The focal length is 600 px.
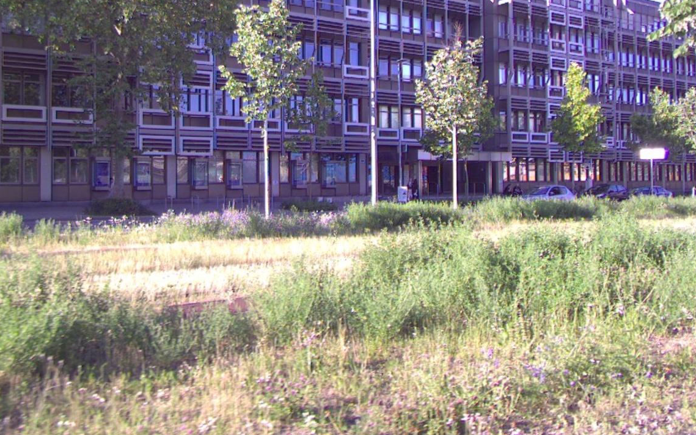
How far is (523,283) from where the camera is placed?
22.5 ft

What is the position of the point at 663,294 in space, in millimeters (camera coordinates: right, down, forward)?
(3059, 705, 6469)

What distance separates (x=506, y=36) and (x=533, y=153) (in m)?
11.0

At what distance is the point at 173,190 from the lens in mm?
36751

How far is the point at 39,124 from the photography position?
30741 millimetres

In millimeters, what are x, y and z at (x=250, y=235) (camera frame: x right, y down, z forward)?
(-2028, 363, 12296)

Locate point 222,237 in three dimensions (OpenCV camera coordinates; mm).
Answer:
(-2414, 388, 11444)

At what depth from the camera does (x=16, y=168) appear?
102 ft

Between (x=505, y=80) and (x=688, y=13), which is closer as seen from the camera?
(x=688, y=13)

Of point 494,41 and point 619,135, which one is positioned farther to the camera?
point 619,135

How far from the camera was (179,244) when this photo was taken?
10.5 m

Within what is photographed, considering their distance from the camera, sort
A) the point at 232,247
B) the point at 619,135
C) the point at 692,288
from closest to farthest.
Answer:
the point at 692,288 < the point at 232,247 < the point at 619,135

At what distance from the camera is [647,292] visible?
6516 millimetres

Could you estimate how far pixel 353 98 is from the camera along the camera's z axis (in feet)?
149

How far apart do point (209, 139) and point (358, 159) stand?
41.9 ft

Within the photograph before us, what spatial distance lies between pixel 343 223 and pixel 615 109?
60.7 meters

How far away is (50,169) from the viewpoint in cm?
3231

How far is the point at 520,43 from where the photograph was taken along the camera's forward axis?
176 ft

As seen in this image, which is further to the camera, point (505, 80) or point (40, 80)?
point (505, 80)

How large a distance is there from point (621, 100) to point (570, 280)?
70311mm

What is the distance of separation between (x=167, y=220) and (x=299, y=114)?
26785 mm

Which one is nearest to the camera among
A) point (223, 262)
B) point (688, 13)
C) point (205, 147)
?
point (688, 13)

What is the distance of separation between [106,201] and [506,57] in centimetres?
3734
